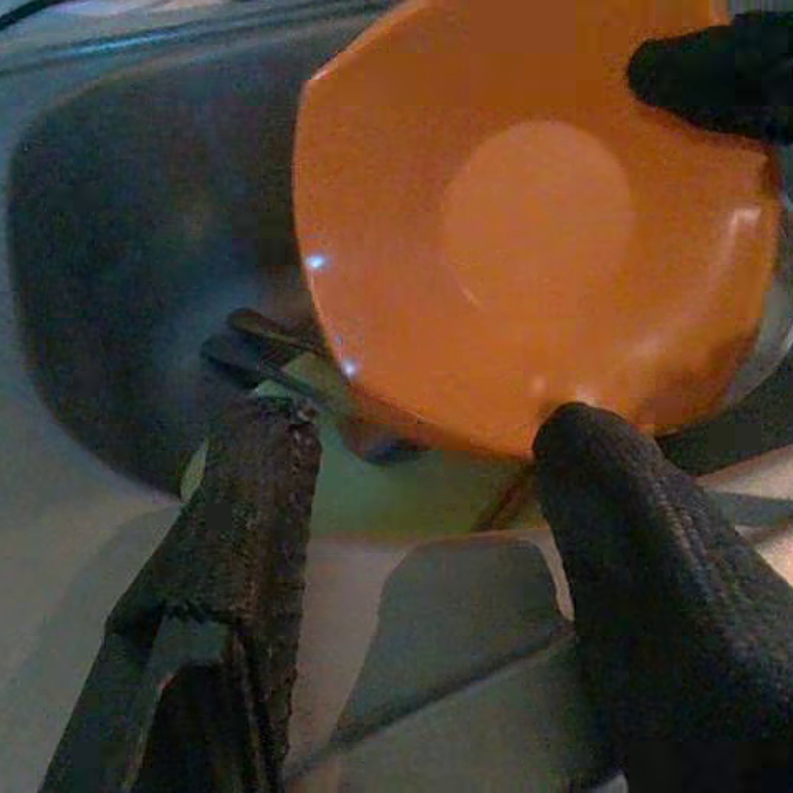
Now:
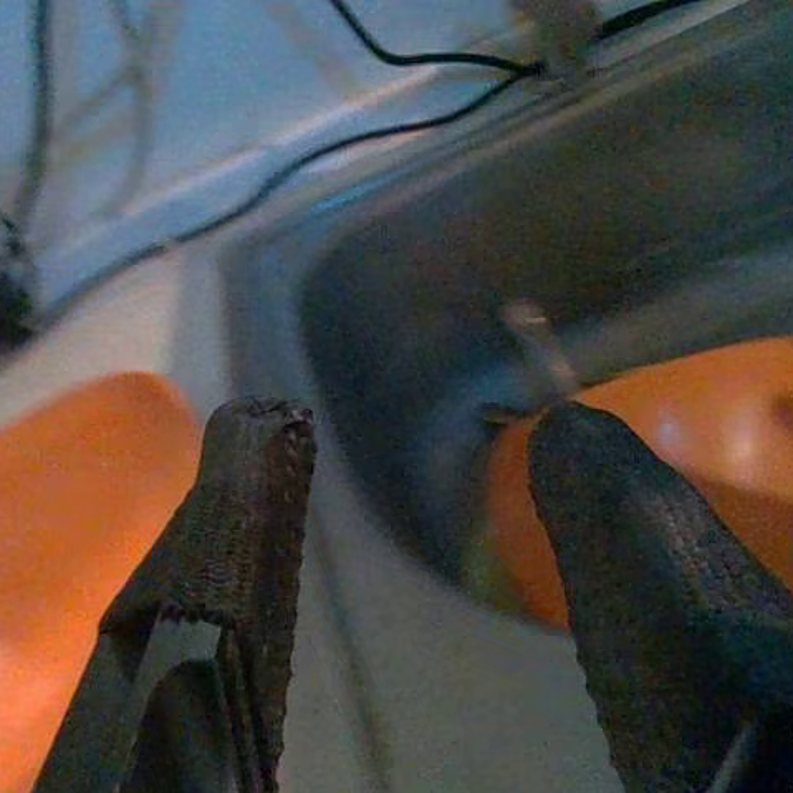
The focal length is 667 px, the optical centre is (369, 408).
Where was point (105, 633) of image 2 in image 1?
on the gripper
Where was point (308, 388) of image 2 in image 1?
[12, 245]
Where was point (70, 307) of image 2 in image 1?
out of view
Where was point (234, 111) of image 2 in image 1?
out of view
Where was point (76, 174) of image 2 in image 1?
out of view
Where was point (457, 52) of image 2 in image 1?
out of view
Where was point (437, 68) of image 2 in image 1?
out of view
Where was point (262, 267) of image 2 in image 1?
out of view
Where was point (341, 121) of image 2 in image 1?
out of view
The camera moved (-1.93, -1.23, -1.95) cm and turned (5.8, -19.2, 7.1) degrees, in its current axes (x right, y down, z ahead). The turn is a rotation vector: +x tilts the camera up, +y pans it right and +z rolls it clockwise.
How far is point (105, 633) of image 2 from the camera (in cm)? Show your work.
Same point in image 1: it moves with the camera, so can't triangulate
Estimated depth: about 6.3 cm
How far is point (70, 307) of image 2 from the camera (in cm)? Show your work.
Same point in image 1: out of view, so can't triangulate
Estimated depth: about 45.4 cm
